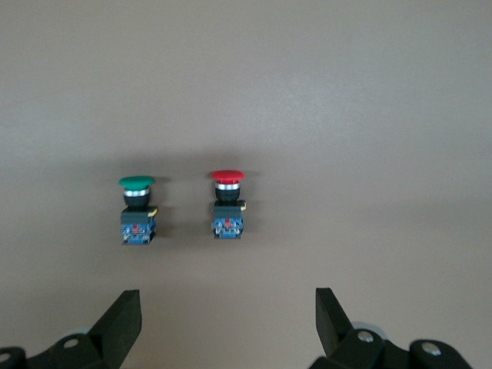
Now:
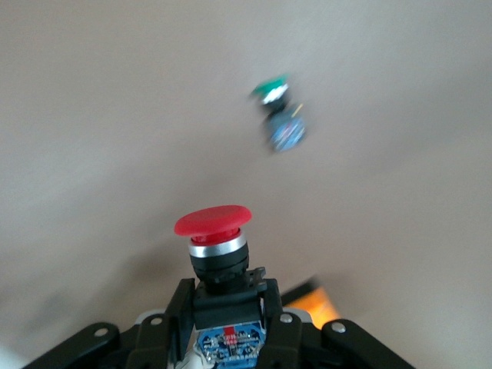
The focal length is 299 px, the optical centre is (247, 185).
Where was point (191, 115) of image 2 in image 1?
[61, 177]
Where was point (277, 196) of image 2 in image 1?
[118, 278]
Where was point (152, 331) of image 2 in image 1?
on the gripper
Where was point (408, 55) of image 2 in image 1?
[272, 202]
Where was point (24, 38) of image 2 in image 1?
out of view
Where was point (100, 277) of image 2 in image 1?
out of view
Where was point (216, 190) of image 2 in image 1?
[61, 251]
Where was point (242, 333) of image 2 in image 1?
moved
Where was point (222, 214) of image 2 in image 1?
moved
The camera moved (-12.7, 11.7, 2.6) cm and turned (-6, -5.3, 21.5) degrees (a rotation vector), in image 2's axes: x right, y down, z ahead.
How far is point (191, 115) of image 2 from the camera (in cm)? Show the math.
Same point in image 1: (61, 177)
Lens distortion: small
With the camera's turn undone = (61, 177) rotated by (6, 5.3, -21.5) degrees = (101, 208)
Parallax in y = 208 - 115 = 93 px
Pixels from centre = 208 - 185 = 23 px
Depth = (focal length * move down - pixels from centre * move ahead) / parallax = (299 * 11.7 - 23 * 2.6) / 93 = (3498.3 - 59.8) / 93 = 3438.5 / 93 = 37.0 cm
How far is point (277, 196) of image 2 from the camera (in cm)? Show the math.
Same point in image 1: (118, 278)
Lens distortion: small
With the camera's turn undone = (118, 278) rotated by (6, 5.3, -21.5) degrees = (187, 276)
Parallax in x = 187 - 277 = -90 px
Pixels from centre = 187 - 247 = -60 px
Depth = (focal length * move right - pixels from centre * move ahead) / parallax = (299 * (-12.7) - (-60) * 2.6) / (-90) = (-3797.3 - (-156)) / (-90) = -3641.3 / (-90) = 40.5 cm
